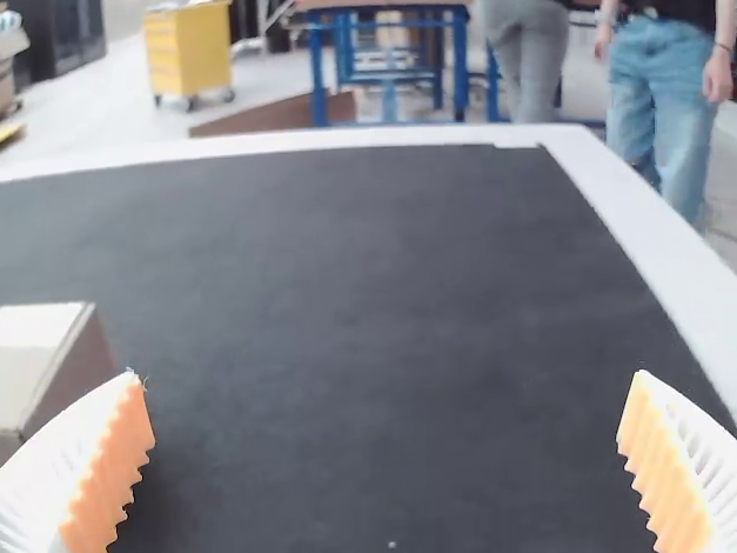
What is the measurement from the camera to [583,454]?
36.8 centimetres

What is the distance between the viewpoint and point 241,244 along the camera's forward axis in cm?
67.2

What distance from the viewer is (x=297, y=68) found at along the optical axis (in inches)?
273.65

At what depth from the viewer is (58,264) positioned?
656mm

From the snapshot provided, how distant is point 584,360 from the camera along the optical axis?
457 mm

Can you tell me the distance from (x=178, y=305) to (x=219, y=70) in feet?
17.89

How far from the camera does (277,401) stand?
1.427ft

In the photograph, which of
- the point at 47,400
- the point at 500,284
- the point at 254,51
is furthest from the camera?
the point at 254,51

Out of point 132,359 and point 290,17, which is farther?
point 290,17

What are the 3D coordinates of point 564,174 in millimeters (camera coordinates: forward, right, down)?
(833, 264, -138)

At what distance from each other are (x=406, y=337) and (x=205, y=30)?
5.49 m

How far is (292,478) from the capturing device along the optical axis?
36.8cm

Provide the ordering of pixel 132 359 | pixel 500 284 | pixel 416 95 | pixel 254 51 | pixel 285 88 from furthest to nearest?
pixel 254 51 > pixel 285 88 > pixel 416 95 > pixel 500 284 > pixel 132 359

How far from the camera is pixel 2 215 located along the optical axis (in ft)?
2.73

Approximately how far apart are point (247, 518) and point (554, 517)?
0.566ft

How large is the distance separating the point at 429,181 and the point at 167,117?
5177 millimetres

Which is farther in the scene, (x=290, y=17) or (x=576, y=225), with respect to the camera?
(x=290, y=17)

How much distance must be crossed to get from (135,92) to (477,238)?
23.188 ft

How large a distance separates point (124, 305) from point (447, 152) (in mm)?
542

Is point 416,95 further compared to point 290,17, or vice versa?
point 290,17

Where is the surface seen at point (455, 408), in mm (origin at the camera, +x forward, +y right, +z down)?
(420, 57, 87)

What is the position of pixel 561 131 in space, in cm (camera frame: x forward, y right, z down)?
(107.7, 33.9, -25.8)

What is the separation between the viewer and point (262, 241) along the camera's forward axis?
67.3 cm
